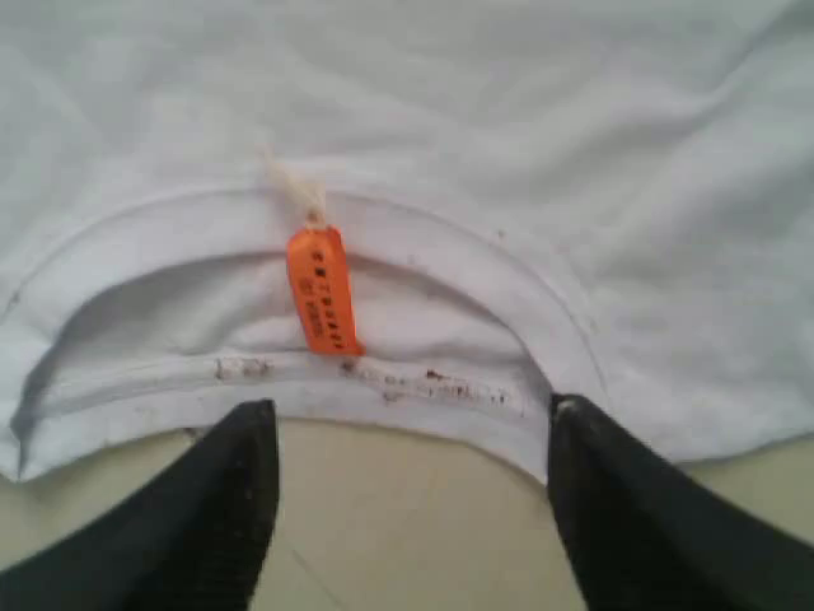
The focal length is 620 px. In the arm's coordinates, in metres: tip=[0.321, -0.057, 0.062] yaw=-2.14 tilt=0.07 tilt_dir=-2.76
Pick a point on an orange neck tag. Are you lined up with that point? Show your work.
Orange neck tag: at (326, 292)
Where the gripper would land: (395, 279)
Error right in the image ≈ -0.020 m
Error up in the image ≈ 0.004 m
Image right, in the arm's axes = (cos(yaw), sin(yaw)) = (cos(-2.14), sin(-2.14)) = (-0.539, -0.842)
Image up, in the arm's axes = (-sin(yaw), cos(yaw)) = (0.842, -0.539)
Move = error right * image right + error up * image up = -0.020 * (-0.539, -0.842) + 0.004 * (0.842, -0.539) = (0.014, 0.015) m
New position = tip + move = (0.321, -0.057) + (0.014, 0.015) = (0.335, -0.042) m
Length of the move = sqrt(0.014^2 + 0.015^2) = 0.021 m
Lined up (within 0.02 m)? 0.021 >= 0.02, so no
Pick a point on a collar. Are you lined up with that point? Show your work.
Collar: at (382, 381)
Where the gripper would land: (395, 279)
Error right in the image ≈ -0.005 m
Error up in the image ≈ -0.035 m
Image right, in the arm's axes = (cos(yaw), sin(yaw)) = (cos(-2.14), sin(-2.14)) = (-0.539, -0.842)
Image up, in the arm's axes = (-sin(yaw), cos(yaw)) = (0.842, -0.539)
Move = error right * image right + error up * image up = -0.005 * (-0.539, -0.842) + (-0.035) * (0.842, -0.539) = (-0.027, 0.023) m
New position = tip + move = (0.321, -0.057) + (-0.027, 0.023) = (0.294, -0.034) m
Length of the move = sqrt((-0.027)^2 + 0.023^2) = 0.035 m
Lined up (within 0.02 m)? 0.035 >= 0.02, so no
